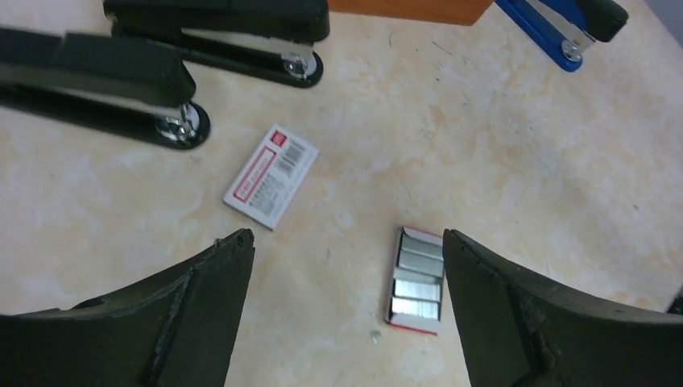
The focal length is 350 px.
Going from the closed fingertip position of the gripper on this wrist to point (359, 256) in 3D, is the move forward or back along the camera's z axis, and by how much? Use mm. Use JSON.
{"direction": "forward", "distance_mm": 106}

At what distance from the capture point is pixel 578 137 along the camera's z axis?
36.4cm

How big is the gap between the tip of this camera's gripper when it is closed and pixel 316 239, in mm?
104

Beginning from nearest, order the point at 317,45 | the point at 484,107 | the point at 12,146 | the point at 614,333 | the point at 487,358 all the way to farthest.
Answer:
the point at 614,333
the point at 487,358
the point at 12,146
the point at 317,45
the point at 484,107

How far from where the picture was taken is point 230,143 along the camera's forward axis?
0.824 feet

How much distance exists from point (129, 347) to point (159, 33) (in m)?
0.25

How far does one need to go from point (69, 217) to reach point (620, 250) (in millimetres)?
455

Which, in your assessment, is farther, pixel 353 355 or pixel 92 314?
pixel 353 355

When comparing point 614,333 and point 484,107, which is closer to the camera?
point 614,333

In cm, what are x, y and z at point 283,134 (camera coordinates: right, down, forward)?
(-4.6, -4.3, 25.1)

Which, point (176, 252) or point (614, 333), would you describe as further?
point (176, 252)

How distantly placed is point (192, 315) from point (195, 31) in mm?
218

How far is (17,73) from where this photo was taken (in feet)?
0.60

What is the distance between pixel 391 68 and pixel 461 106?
0.07 m

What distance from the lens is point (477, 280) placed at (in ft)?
0.36

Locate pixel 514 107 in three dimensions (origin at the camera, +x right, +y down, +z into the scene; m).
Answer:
(0.168, -0.086, 0.348)

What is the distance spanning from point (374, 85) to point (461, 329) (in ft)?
0.76

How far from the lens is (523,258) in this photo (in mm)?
298

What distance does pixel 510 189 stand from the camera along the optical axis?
1.036 feet

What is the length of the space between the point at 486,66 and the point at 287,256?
10.88 inches

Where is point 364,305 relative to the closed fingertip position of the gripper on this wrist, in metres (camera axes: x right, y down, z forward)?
(0.012, 0.060, 0.097)

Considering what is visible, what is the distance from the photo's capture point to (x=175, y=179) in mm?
233

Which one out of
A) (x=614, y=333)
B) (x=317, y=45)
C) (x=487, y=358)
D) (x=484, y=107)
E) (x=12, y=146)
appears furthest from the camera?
(x=484, y=107)

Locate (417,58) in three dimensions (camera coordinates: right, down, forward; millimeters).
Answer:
(67, -128, 328)

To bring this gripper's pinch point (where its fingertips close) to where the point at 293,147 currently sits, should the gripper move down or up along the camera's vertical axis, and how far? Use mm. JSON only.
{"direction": "up", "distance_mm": 53}

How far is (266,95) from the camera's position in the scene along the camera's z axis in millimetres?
271

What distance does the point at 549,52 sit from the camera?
38.5 cm
